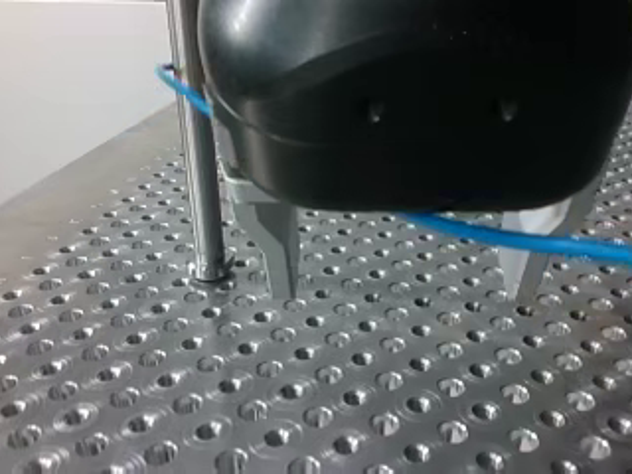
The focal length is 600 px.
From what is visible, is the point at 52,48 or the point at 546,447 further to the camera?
the point at 52,48

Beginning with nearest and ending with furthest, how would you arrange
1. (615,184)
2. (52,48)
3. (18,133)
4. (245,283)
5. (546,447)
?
1. (546,447)
2. (245,283)
3. (615,184)
4. (52,48)
5. (18,133)

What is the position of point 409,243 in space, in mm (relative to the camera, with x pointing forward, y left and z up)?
(284, -45, -3)

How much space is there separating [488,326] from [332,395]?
0.229 ft

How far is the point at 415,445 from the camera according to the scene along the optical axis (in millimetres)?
168

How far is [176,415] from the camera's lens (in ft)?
0.594

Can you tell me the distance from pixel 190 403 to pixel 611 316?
6.23 inches

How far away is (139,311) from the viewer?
9.17 inches

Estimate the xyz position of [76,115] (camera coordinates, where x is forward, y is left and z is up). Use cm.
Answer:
(127.6, 48.7, 24.7)

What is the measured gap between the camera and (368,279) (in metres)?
0.253

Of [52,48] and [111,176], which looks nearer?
[111,176]

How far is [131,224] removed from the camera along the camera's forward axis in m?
0.304

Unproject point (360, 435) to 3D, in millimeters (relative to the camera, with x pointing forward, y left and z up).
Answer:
(172, -13, -58)

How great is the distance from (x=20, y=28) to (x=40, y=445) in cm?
123.6

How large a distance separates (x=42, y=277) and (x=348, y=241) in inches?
5.19

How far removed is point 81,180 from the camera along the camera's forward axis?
14.16 inches

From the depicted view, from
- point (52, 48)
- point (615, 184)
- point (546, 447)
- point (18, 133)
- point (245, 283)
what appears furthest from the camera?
point (18, 133)

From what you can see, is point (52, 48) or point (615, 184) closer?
point (615, 184)

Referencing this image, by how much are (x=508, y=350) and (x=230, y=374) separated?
0.097m

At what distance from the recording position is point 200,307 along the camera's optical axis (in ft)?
0.772

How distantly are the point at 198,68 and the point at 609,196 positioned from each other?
0.791ft

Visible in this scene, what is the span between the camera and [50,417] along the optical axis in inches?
7.16

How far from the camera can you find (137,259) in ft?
0.888
